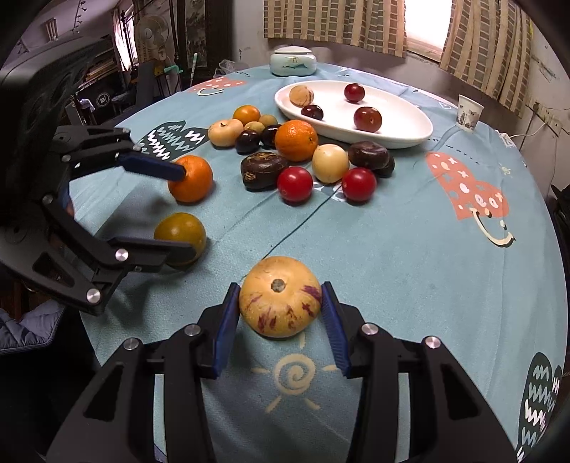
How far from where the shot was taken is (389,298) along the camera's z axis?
134mm

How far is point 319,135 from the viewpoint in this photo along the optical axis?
0.861ft

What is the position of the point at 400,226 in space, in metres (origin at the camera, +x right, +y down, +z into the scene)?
(0.105, -0.006, 0.174)

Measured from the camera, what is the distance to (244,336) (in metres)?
0.118

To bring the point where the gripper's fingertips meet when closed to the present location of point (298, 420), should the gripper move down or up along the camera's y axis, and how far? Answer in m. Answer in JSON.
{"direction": "down", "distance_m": 0.064}

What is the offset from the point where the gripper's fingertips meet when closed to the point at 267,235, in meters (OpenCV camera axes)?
(-0.013, -0.034, 0.039)

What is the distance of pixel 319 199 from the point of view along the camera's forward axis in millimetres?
193

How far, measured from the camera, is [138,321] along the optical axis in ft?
0.395

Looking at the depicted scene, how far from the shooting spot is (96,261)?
7.9 centimetres

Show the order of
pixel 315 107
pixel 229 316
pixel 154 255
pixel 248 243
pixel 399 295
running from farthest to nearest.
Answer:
1. pixel 315 107
2. pixel 248 243
3. pixel 399 295
4. pixel 154 255
5. pixel 229 316

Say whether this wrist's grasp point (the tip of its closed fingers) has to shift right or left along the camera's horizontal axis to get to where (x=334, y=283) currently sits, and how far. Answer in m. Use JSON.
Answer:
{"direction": "right", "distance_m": 0.034}

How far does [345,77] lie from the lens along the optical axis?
498mm

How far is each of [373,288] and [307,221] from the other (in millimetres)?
75

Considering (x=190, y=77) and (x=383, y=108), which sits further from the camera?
(x=190, y=77)

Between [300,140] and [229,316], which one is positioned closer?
[229,316]

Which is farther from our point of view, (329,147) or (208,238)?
(329,147)

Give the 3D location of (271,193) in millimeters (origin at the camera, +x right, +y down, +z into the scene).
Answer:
(-10, -36, 198)

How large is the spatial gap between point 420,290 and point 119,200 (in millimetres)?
306

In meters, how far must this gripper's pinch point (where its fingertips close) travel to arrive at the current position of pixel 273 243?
0.046

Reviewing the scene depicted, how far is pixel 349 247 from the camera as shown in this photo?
161mm

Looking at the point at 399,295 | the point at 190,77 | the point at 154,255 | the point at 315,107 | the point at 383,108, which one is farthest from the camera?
the point at 190,77

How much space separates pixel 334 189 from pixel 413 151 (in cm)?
15.9

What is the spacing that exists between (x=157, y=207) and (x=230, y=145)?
12.0 centimetres

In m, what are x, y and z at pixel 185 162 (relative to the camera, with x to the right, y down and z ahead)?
(-0.087, -0.064, 0.177)

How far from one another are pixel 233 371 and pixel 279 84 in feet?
1.768

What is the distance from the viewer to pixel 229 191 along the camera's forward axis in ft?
0.663

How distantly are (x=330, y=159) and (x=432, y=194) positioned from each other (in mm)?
126
